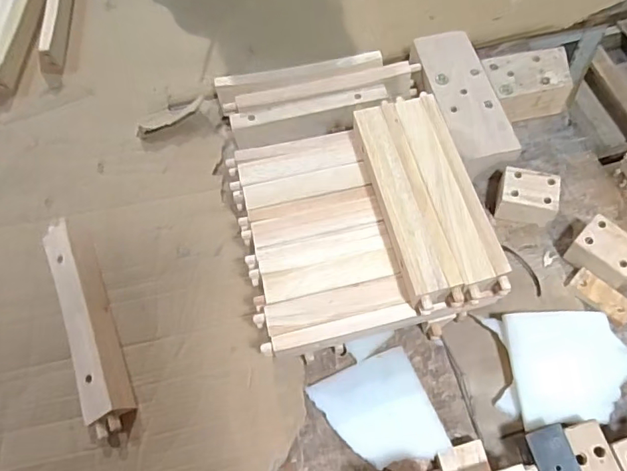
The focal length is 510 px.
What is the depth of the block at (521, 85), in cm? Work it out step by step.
Endpoints: (494, 90), (570, 75)
Real size ≈ 11.6 cm
Size in the image = √((570 - 494)² + (90 - 75)²) = 77 px
Distance from the camera = focal length × real size / size in the image = 510 × 11.6 / 77 = 76.8 cm
